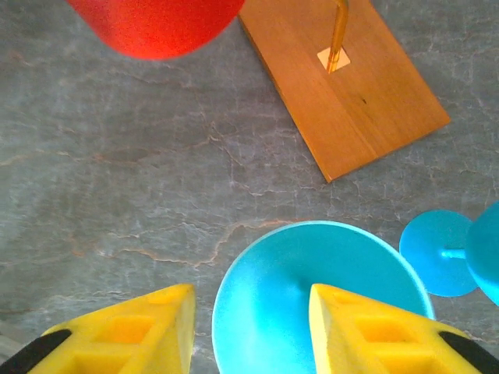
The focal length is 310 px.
The gold hook: still ahead of the fingertips after they advance 9 cm in the direction they face? Answer: yes
the move, not forward, that aims the claw at the gold hook (centimeters)? Answer in a sentence. Answer: You'd go 6.8 cm to the right and 8.9 cm up.
